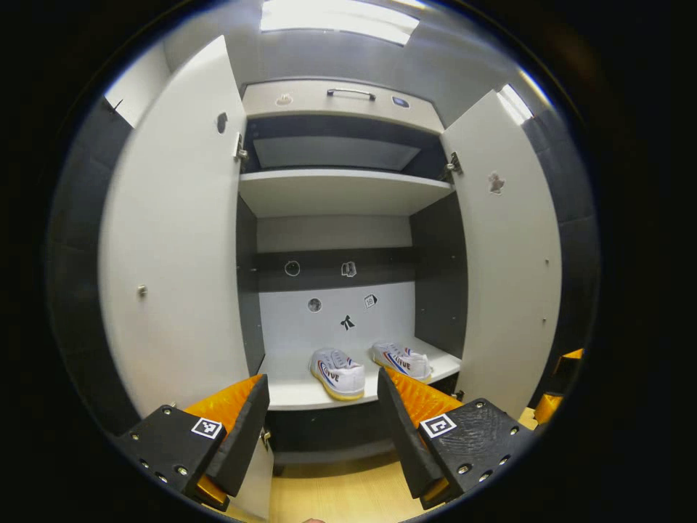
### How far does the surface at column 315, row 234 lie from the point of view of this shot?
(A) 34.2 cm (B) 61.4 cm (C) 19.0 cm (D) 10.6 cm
B

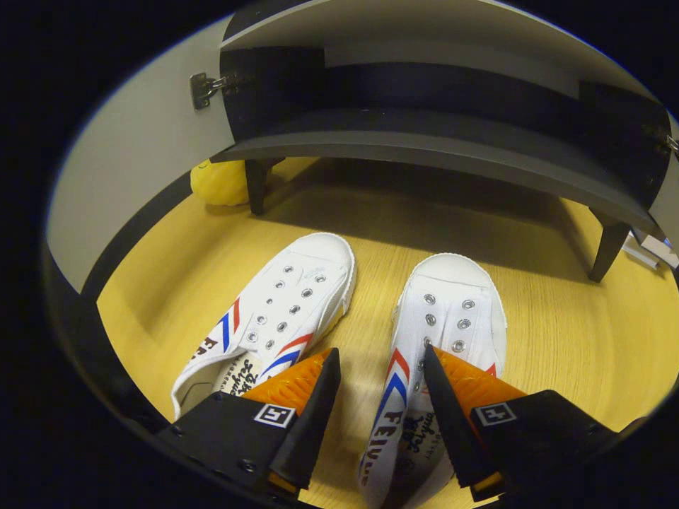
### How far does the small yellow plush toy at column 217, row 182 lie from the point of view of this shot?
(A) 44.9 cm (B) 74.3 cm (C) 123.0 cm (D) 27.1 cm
D

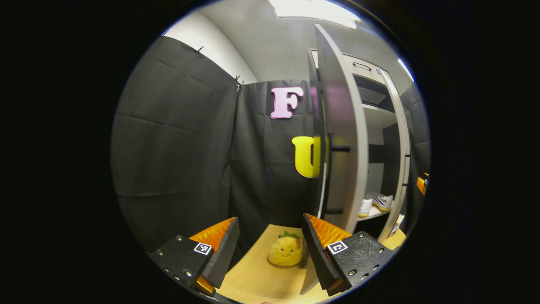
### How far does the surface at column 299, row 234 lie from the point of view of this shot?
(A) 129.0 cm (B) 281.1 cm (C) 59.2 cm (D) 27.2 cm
C

